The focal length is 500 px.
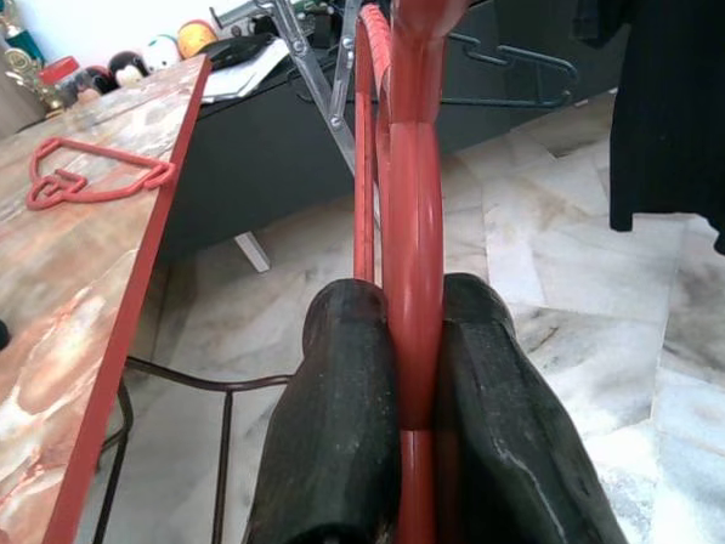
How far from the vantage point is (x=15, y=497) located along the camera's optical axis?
0.912ft

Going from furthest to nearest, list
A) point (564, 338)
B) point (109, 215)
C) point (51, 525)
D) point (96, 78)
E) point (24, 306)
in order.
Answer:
point (96, 78) → point (564, 338) → point (109, 215) → point (24, 306) → point (51, 525)

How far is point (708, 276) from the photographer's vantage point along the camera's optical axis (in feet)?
3.10

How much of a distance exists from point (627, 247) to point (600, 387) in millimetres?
339

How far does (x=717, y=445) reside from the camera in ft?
2.52

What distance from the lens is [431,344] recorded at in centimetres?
7.5

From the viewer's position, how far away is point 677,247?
1.01m

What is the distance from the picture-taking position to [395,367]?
0.07m

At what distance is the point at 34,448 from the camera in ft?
0.98

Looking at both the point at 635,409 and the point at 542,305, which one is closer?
the point at 635,409

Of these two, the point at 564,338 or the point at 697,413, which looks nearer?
the point at 697,413

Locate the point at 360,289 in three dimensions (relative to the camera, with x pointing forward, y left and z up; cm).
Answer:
(8.5, 0.0, -0.3)

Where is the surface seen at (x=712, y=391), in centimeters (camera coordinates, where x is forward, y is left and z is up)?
(82.0, -58.6, -20.1)

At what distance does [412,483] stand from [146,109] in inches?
27.42

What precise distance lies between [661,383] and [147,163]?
0.87 metres

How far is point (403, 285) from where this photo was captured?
0.08 m

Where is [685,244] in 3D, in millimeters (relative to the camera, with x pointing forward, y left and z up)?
(1005, -665, 56)

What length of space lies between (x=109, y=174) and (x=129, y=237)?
14.9 centimetres

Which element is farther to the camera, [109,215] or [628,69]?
[628,69]

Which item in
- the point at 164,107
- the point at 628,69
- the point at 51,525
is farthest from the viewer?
the point at 628,69

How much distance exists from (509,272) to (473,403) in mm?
1091

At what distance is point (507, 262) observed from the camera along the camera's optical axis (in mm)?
1128

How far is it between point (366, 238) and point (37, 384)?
30.9cm
